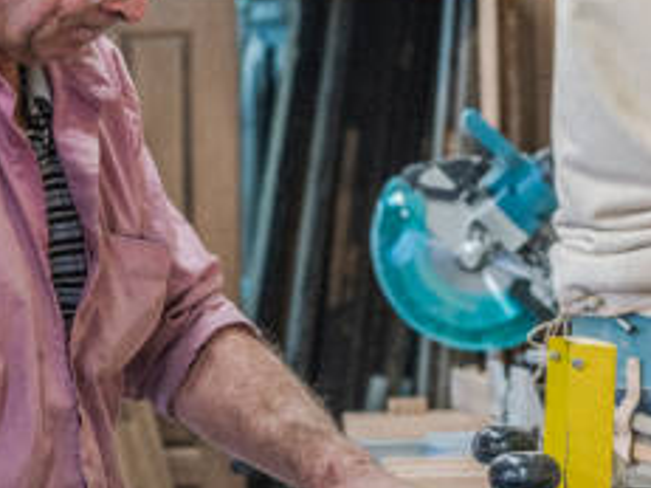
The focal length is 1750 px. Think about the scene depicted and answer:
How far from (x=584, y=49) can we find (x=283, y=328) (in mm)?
3543

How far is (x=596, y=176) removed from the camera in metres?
2.38

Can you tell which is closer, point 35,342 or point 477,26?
point 35,342

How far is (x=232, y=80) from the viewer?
15.9 feet

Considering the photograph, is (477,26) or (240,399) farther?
(477,26)

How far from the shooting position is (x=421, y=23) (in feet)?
19.4

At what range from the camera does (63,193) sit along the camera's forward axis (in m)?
1.66

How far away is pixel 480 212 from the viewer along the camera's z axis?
136 inches

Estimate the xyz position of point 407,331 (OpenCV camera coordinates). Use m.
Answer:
(0.26, 0.28, 5.71)

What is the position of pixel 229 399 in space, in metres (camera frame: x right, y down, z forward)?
(-0.10, 0.17, 1.87)

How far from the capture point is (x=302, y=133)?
6.01 m

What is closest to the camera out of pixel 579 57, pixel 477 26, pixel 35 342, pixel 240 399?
pixel 35 342

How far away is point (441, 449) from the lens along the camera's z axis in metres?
3.11

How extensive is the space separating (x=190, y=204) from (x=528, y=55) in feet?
3.37

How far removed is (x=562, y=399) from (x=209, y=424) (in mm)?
461

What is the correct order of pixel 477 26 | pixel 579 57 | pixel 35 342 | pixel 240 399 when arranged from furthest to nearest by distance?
pixel 477 26, pixel 579 57, pixel 240 399, pixel 35 342

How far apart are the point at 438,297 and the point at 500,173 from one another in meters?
0.27

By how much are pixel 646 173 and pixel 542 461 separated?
0.93 metres

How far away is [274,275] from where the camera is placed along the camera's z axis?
5844 millimetres

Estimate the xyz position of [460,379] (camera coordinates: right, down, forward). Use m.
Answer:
(0.34, 0.34, 4.42)

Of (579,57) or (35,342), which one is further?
(579,57)

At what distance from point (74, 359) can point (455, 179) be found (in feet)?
6.63

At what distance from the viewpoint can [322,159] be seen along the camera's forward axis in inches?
229
